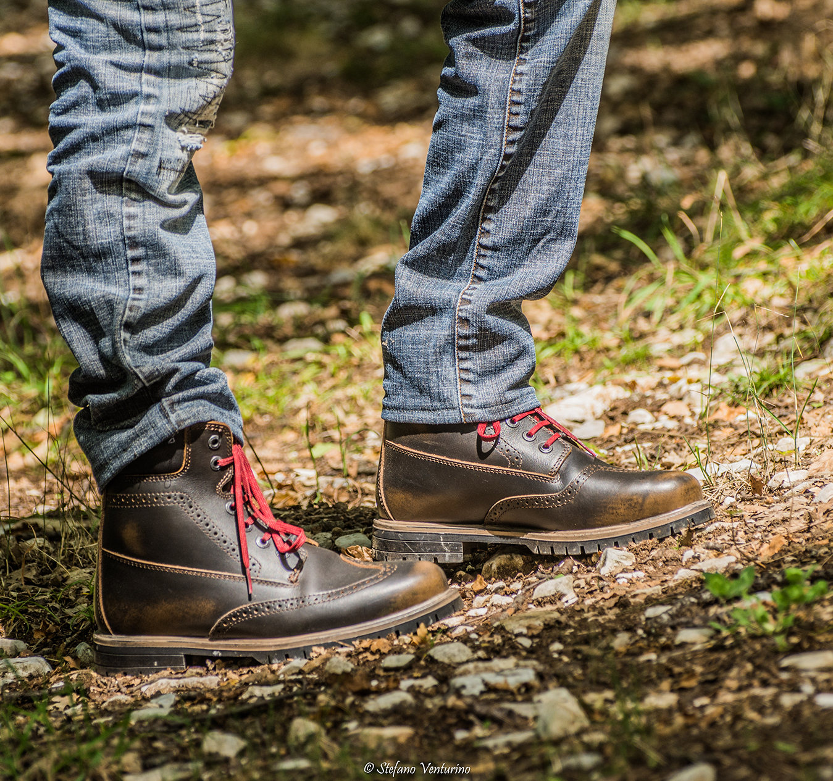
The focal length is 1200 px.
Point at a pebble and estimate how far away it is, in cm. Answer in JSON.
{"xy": [179, 684], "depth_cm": 97.6}
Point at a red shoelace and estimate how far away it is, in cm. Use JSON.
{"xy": [257, 511], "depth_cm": 100.7}
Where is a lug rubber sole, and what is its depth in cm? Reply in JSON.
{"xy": [255, 649], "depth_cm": 99.0}
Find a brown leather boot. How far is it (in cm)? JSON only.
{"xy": [233, 568], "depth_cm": 99.3}
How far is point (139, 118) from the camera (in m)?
0.896
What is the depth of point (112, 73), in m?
0.891
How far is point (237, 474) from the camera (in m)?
0.997
